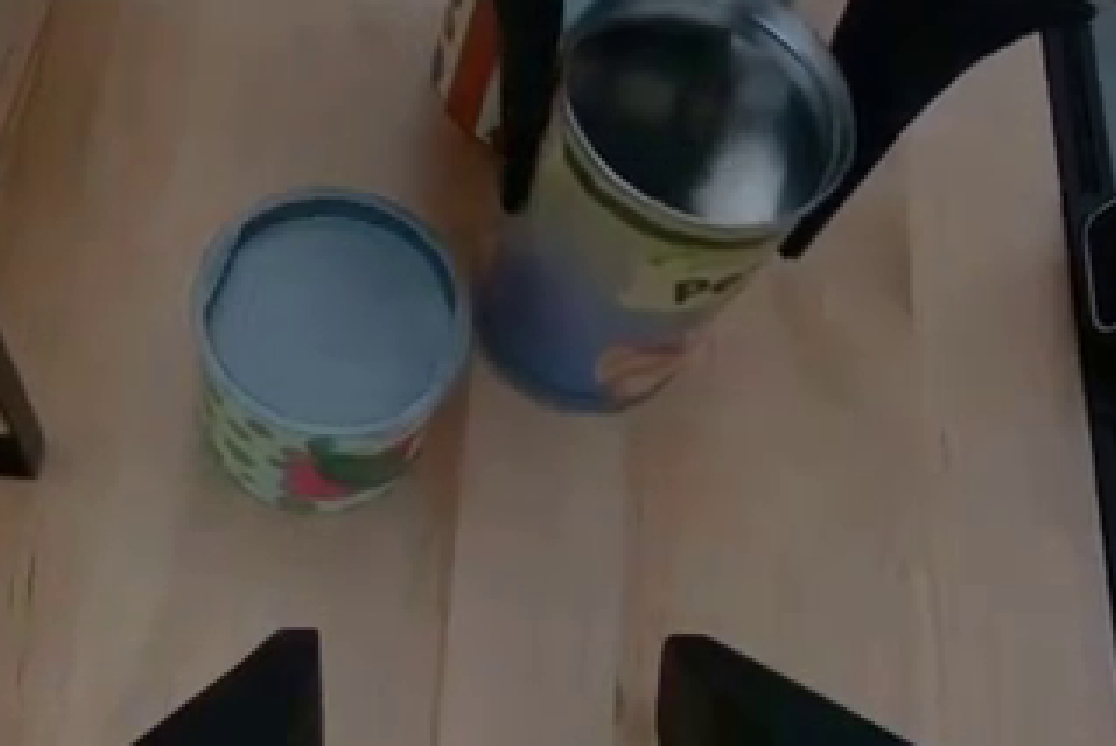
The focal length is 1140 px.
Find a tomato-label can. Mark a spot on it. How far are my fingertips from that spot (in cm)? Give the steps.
Where the fingertips would meet: at (512, 696), depth ≈ 11.0 cm
Tomato-label can: at (334, 341), depth ≈ 26.5 cm
Forward = object depth - fingertip depth = 26.5 - 11.0 = 15.5 cm
Right of the fingertips ≈ -2.7 cm
Down from the fingertips ≈ -5.6 cm
Distance = √(forward² + right² + down²) = √(15.5² + (-2.7)² + (-5.6)²) = 16.7 cm
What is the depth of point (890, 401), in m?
0.34
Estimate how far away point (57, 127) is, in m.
0.33
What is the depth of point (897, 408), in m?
0.34
